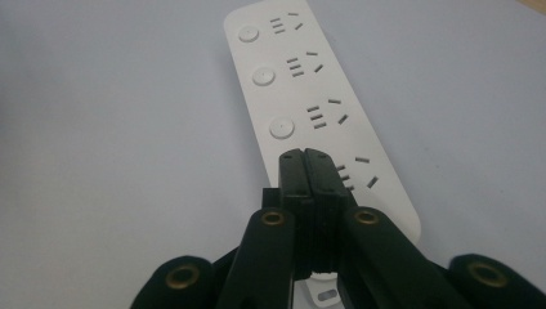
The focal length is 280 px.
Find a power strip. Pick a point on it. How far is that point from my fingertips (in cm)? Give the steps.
Where the fingertips would meet: pixel (294, 170), depth ≈ 11.2 cm
Power strip: pixel (308, 115), depth ≈ 17.0 cm
Forward = object depth - fingertip depth = 17.0 - 11.2 = 5.8 cm
Right of the fingertips ≈ 1.3 cm
Down from the fingertips ≈ -3.0 cm
Distance = sqrt(forward^2 + right^2 + down^2) = sqrt(5.8^2 + 1.3^2 + (-3.0)^2) = 6.7 cm
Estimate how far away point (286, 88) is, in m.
0.181
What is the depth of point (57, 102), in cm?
23.9
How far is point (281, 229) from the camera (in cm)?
6.7
